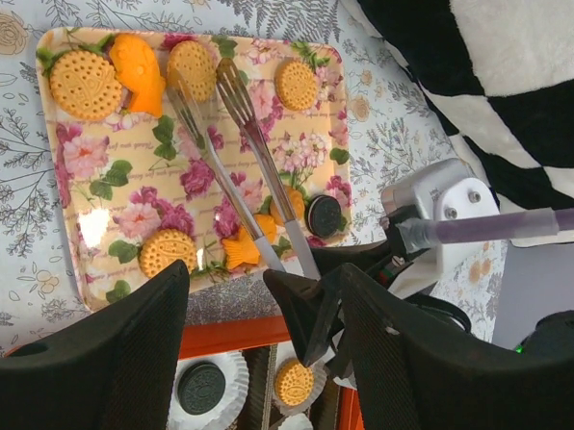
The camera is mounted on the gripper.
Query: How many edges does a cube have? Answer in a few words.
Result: Twelve edges
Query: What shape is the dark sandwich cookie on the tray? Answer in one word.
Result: Round
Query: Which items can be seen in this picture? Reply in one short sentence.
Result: There are round cookies, orange fish-shaped pieces, a floral tray, metal tongs, a robot gripper and a black-and-white checked cloth.
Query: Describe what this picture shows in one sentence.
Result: A robot arm holds metal tongs over a flower-patterned tray with snacks on it, on a patterned surface beside a checked fabric.
Query: Does the tan cookie at <194, 67> lie farther from the camera than the surface at <67, 376>? Answer yes or no.
Result: yes
